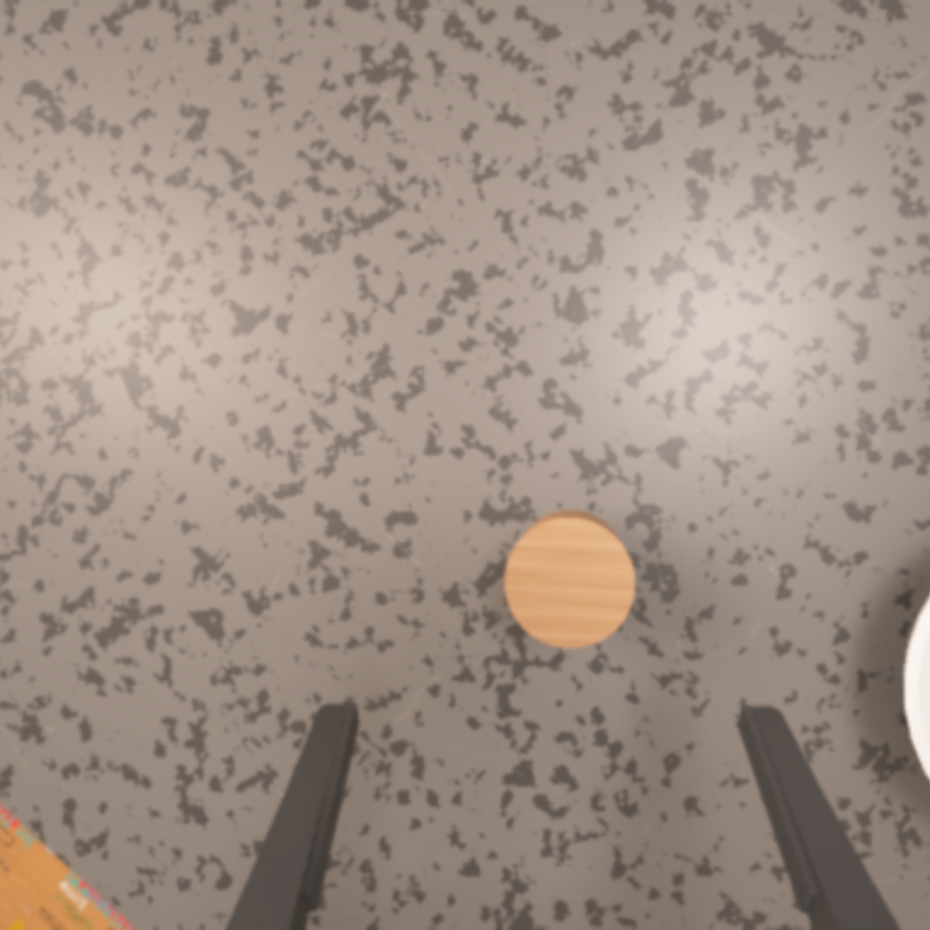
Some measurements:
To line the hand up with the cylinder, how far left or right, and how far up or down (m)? right by 0.006, up by 0.009
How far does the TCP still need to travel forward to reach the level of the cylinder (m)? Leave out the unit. 0.031
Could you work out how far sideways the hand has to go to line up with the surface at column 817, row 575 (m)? right by 0.080
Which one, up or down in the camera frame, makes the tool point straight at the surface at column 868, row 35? up
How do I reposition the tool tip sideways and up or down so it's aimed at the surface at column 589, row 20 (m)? right by 0.016, up by 0.126
